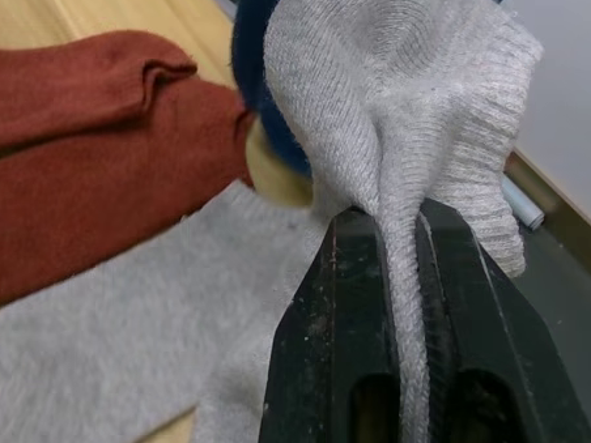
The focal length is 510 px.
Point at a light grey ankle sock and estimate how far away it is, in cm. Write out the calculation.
Pixel: (94, 360)
Edges: (87, 271), (168, 420)
Apparent size = √((168 − 87)² + (420 − 271)²) = 170 px
Physical size ≈ 7.9 cm
Distance = focal length × physical size ÷ apparent size = 510 × 7.9 ÷ 170 = 23.7 cm
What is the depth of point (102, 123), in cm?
28.5
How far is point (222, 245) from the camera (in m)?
0.264
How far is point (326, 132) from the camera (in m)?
0.095
